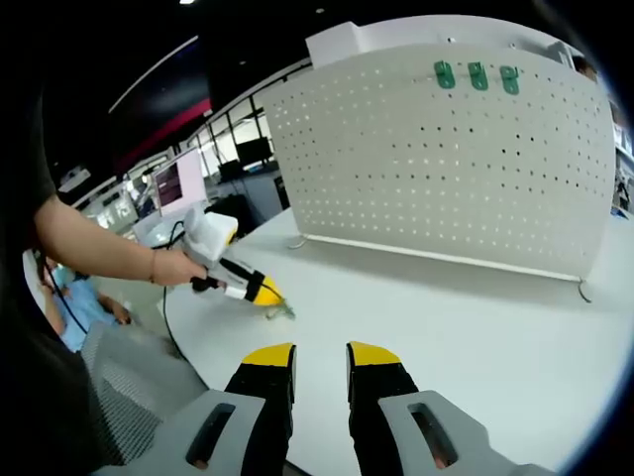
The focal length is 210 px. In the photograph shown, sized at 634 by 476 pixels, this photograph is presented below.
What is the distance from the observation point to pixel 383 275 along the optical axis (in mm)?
352

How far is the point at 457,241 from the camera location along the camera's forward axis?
312 mm

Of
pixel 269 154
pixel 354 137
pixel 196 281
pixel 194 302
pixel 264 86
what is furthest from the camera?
pixel 264 86

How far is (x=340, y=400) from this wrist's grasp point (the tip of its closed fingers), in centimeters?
12.9

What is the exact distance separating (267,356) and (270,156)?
3.338 metres

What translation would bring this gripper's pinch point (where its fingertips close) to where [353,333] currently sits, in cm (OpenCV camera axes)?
(3.2, 6.4, 13.7)

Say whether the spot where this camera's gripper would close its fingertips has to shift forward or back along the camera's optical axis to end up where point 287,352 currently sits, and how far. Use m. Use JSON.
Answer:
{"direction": "back", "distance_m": 0.036}

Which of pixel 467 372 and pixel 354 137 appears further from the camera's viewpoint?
pixel 354 137

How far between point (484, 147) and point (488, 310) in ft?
0.772

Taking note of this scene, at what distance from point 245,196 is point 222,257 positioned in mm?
2422

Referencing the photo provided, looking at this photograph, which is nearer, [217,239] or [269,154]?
[217,239]

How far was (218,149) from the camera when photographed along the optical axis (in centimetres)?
487.9

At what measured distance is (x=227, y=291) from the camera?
286 millimetres

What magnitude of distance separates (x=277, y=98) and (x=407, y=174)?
303mm

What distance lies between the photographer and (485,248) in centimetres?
28.2

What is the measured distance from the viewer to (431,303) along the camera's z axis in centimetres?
27.0

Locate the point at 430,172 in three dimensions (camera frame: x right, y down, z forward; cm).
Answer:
(17.1, -11.5, 28.2)

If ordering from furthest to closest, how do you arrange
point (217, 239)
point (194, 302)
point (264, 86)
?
point (264, 86)
point (194, 302)
point (217, 239)

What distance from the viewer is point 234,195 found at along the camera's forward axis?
2502 mm

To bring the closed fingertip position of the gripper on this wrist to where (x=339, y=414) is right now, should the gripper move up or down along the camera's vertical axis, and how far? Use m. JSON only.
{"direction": "down", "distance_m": 0.124}

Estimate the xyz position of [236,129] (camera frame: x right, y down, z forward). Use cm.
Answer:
(-211.2, -290.5, 436.6)

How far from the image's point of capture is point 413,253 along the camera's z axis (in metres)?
0.378

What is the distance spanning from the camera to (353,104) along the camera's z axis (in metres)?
0.288

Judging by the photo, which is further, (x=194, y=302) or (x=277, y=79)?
(x=277, y=79)

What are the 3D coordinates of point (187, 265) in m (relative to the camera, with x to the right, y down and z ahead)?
(-0.199, 0.029, 0.268)

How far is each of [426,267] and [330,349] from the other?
0.720 ft

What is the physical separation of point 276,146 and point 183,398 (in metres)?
0.505
